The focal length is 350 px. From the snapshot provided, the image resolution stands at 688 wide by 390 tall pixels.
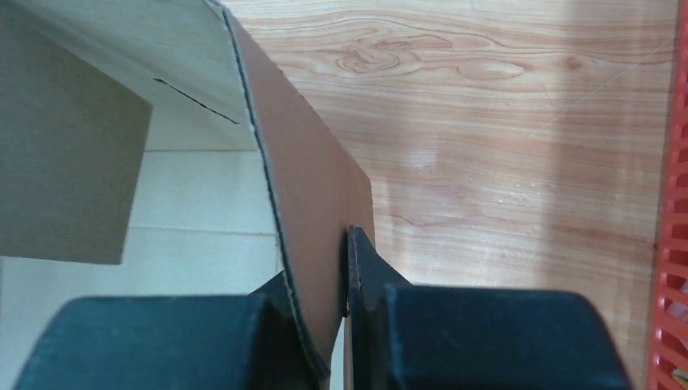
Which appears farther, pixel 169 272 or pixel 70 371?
pixel 169 272

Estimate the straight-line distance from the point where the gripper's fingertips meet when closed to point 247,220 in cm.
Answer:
13.0

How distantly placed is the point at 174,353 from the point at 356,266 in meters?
0.069

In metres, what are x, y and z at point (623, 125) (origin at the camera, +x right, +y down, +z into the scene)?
(0.184, -0.044, 0.224)

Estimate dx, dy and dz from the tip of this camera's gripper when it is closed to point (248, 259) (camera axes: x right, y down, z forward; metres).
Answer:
(-0.063, 0.032, 0.112)

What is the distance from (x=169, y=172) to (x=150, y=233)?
0.166 ft

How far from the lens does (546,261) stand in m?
0.228

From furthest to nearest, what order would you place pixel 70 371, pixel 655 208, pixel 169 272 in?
pixel 169 272 → pixel 655 208 → pixel 70 371

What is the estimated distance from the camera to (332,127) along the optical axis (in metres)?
0.257

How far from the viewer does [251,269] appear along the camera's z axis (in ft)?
0.856

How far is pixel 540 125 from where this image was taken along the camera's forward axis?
232mm

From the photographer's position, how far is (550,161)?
9.06 inches

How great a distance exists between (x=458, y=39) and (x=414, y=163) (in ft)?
0.304

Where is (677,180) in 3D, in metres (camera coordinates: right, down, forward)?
(0.194, -0.007, 0.199)

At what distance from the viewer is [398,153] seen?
0.247 meters

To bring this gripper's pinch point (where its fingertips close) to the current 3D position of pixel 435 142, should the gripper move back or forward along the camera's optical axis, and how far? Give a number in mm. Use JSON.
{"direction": "forward", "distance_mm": 94}

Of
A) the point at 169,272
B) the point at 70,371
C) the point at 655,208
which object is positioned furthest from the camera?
the point at 169,272

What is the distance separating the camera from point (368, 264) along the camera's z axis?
9.8 cm

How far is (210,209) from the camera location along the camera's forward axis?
26.7 cm

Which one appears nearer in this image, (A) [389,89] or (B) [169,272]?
(A) [389,89]

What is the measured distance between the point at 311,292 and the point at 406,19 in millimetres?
231

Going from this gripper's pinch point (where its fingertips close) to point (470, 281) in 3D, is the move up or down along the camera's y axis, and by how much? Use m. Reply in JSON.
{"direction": "down", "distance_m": 0.042}

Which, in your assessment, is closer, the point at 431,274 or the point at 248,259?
the point at 431,274

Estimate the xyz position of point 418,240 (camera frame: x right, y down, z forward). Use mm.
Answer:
(54, 33, 242)

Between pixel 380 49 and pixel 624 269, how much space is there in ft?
0.717

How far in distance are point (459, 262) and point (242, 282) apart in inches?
6.24

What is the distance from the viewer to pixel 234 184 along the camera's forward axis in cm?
26.5
